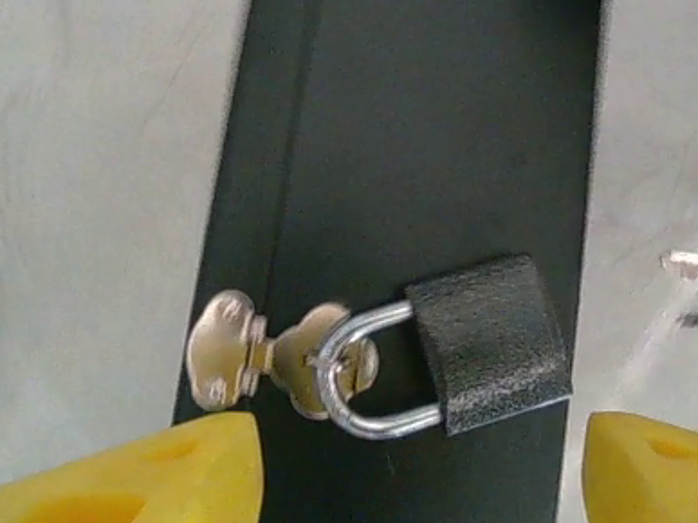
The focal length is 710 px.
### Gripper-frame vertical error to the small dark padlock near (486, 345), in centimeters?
2.1 centimeters down.

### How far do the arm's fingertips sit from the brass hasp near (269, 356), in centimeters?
6.0 centimeters.

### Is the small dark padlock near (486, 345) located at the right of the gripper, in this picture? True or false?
True.

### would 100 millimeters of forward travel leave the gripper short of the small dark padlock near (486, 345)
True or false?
False.

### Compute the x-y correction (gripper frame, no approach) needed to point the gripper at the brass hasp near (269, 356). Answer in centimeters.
3.1 centimeters left / 2.3 centimeters down.

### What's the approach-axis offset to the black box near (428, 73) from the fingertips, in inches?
3.5 inches.

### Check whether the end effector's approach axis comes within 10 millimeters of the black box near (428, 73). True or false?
False.

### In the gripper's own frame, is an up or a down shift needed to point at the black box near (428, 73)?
Up.

